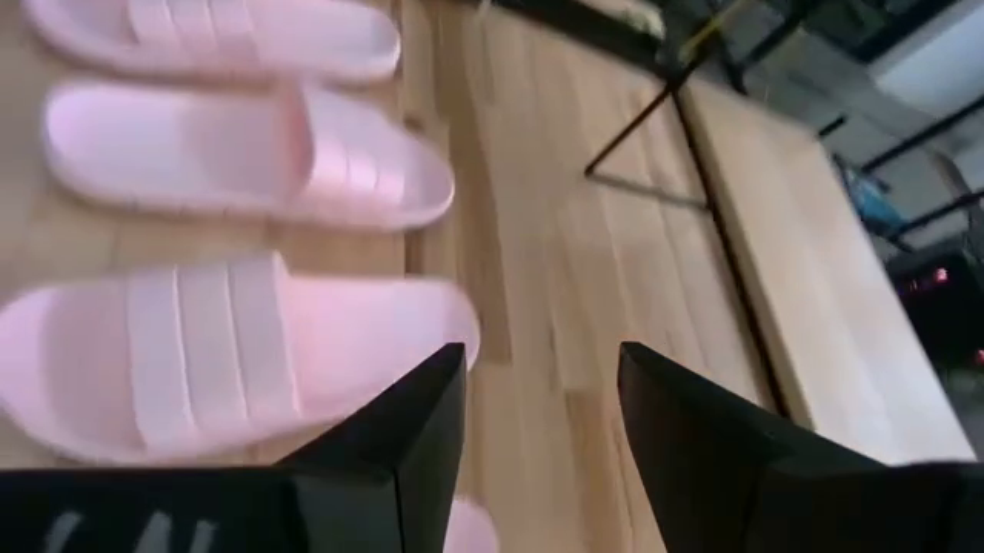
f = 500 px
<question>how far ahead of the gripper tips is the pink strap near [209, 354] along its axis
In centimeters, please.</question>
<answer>It's 12.2 cm.</answer>
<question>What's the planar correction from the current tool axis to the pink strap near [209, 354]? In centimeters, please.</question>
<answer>It's 15.7 cm left and 6.8 cm down.</answer>
